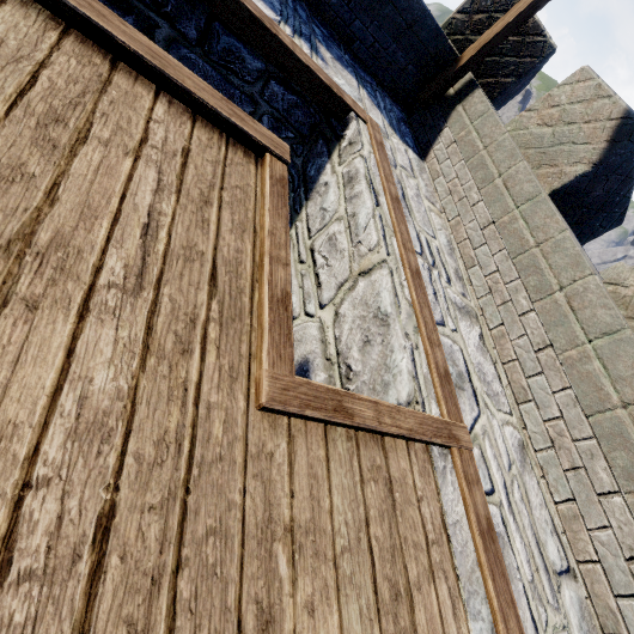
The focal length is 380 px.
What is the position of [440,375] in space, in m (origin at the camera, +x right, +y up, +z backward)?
(0.81, -0.37, -2.45)

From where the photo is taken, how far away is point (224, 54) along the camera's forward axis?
3.67m

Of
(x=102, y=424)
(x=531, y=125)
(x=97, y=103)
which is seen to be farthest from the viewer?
(x=531, y=125)

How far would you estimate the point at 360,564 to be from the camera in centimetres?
142

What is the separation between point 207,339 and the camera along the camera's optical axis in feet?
4.65

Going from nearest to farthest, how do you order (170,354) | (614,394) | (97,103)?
(170,354) → (97,103) → (614,394)

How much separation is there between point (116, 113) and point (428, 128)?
4691 mm

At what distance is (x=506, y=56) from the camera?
505cm

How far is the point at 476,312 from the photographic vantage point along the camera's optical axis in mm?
3662

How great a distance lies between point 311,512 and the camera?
1.38 metres

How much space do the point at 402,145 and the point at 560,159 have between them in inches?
70.8

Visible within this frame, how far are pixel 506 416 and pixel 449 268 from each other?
4.84 feet

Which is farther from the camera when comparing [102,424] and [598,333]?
[598,333]

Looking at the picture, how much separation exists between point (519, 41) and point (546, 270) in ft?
12.5

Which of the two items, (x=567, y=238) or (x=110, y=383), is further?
(x=567, y=238)

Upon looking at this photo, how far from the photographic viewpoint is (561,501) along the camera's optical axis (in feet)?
9.01

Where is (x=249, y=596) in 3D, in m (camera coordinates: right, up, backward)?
(-0.18, -0.78, -1.12)

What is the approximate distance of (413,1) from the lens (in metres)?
4.50

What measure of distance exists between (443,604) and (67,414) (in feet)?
5.26

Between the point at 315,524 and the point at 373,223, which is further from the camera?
the point at 373,223

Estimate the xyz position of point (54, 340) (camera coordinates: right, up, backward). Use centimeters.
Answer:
(-70, -6, -108)

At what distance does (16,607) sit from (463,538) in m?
1.78

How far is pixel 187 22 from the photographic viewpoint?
11.3ft
